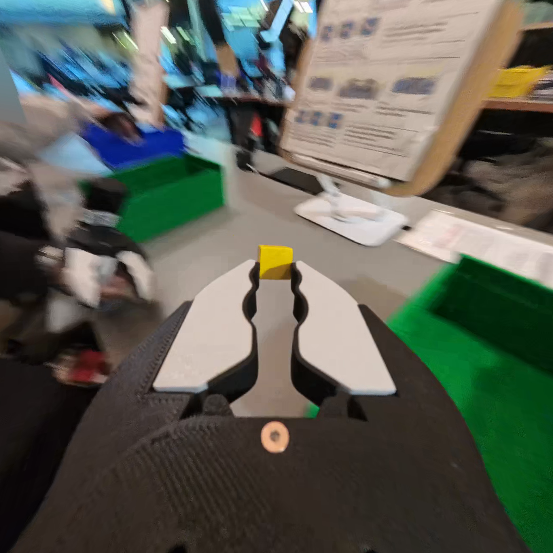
What's the distance from my viewpoint to the poster board at (383,90)? I need it in cm. Round it. Looks like 36 centimetres.
does the camera sit more than 3 centimetres from the point at (227,388) Yes
Measure the small yellow block at (275,261) to the green bin at (176,194), straight line. I need it in cm. Round it. Looks like 48 centimetres.
Distance, the white stand at (350,218) to the grey table at (209,248)? I need it in cm. Round it. Looks like 33 centimetres.
